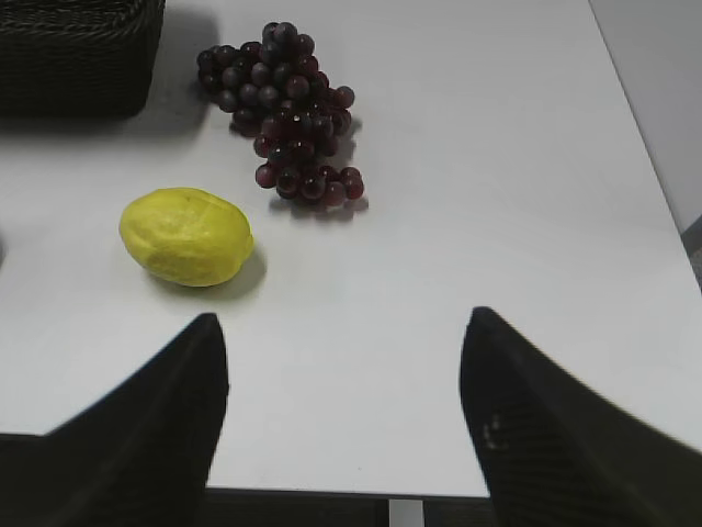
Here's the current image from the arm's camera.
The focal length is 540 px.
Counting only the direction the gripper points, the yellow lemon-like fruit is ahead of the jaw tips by 22 cm.
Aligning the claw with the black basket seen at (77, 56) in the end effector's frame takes 20 cm to the left and 3 cm up.
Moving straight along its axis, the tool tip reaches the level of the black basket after 34 cm.
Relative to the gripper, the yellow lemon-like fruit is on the left.
